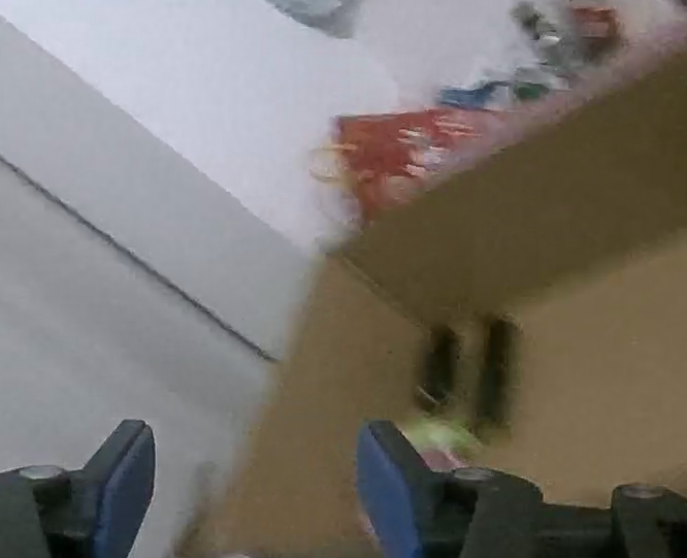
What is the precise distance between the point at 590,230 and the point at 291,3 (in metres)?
1.208

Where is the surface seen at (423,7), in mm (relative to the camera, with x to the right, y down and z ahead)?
(175, -562, 1558)

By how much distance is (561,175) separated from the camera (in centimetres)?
45.2

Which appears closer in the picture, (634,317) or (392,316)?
(634,317)

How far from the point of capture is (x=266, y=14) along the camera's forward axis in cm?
149.1

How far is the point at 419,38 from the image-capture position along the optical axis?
63.53 inches

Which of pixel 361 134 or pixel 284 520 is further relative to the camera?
pixel 361 134

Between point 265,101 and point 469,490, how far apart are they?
1353 mm

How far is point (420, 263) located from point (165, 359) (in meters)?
1.010

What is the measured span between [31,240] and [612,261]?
1124 mm

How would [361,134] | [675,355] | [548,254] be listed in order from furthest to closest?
[361,134]
[548,254]
[675,355]

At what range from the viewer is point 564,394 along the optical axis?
448 mm

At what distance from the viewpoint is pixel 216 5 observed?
4.586 feet

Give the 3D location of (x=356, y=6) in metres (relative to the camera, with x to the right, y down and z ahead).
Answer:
(0.035, -0.572, 1.579)

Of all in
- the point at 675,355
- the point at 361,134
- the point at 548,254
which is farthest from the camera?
the point at 361,134

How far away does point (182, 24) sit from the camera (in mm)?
1320

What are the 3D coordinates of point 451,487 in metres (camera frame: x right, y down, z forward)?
(0.014, 0.027, 0.099)

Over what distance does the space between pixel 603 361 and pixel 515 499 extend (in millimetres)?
371

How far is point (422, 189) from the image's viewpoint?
493mm

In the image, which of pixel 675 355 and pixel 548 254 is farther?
pixel 548 254

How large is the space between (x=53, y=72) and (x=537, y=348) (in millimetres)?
944

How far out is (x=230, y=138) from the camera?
51.01 inches

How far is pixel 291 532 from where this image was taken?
1.459 feet
